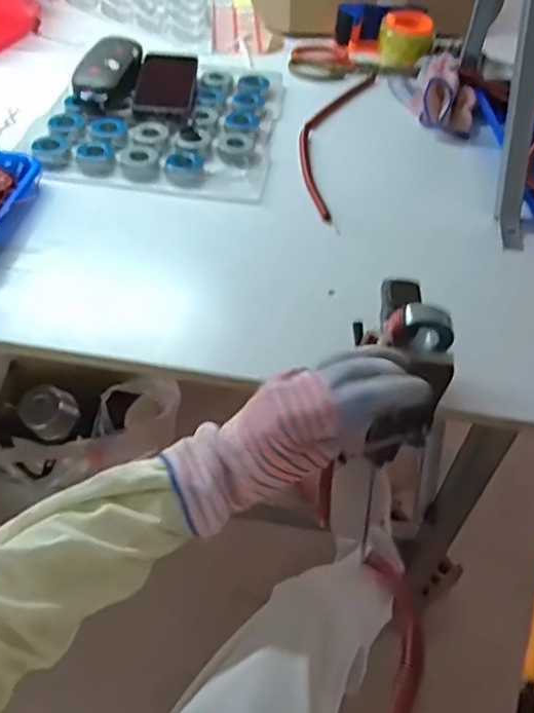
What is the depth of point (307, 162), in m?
0.848
